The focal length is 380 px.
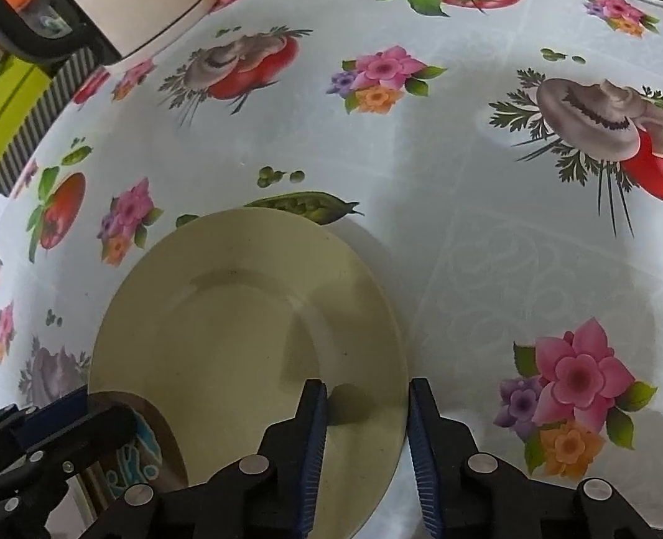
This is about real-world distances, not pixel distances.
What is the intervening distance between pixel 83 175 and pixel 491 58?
298 millimetres

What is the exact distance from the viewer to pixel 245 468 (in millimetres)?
72

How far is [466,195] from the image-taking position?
0.480 ft

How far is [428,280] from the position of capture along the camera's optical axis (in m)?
0.139

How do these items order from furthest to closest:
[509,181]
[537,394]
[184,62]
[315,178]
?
[184,62] → [315,178] → [509,181] → [537,394]

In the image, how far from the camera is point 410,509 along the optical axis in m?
0.112

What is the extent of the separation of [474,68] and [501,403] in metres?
0.161

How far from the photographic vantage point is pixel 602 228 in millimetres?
123

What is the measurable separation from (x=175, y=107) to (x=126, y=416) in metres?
0.203

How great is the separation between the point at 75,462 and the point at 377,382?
0.123 metres

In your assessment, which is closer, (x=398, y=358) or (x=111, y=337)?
(x=398, y=358)

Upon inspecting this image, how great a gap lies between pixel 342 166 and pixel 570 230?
0.102 m

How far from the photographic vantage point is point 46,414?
13.6 centimetres

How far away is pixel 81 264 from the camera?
21.6 centimetres

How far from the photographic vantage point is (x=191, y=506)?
6.3cm

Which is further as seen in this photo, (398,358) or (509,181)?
(509,181)

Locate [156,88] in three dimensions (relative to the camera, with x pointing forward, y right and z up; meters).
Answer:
(0.262, -0.143, 0.147)

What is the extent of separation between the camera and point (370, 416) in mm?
112

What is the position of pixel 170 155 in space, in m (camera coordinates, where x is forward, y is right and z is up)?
(0.217, -0.101, 0.072)

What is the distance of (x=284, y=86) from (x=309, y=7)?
9.7 centimetres

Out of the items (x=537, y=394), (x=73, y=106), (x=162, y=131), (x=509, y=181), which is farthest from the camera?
(x=73, y=106)

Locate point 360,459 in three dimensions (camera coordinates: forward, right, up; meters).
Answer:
(0.108, 0.008, -0.059)

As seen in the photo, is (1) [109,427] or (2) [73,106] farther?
(2) [73,106]
